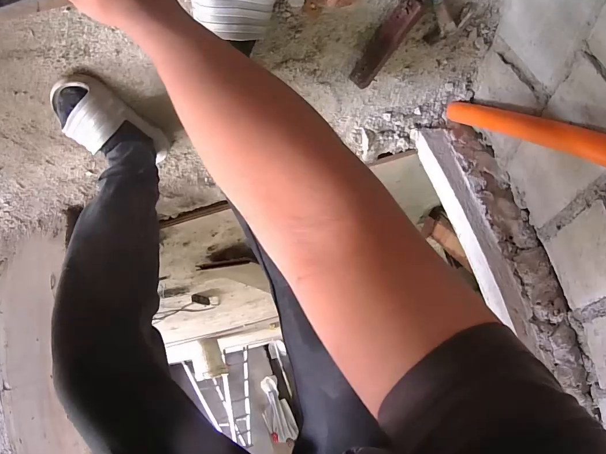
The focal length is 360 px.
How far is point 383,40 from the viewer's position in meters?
0.582

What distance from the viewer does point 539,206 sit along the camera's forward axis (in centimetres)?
71.0

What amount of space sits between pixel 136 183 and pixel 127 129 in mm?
140

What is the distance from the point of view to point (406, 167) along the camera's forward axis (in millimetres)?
1393

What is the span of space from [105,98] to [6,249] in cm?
59.4

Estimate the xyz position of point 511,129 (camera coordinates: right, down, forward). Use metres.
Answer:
(0.512, -0.225, 0.732)

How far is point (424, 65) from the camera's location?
2.337 ft

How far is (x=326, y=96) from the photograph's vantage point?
72.2 centimetres

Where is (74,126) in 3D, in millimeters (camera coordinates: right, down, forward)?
(-398, -167, 508)

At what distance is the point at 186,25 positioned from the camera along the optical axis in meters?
0.235

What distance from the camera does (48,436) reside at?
0.518 meters

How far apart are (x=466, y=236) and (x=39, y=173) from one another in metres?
1.003

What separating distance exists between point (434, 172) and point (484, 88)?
0.858 feet

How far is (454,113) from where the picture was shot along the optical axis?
879 millimetres

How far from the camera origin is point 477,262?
2.527ft

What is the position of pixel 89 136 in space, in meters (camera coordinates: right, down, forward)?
(-0.371, -0.150, 0.521)
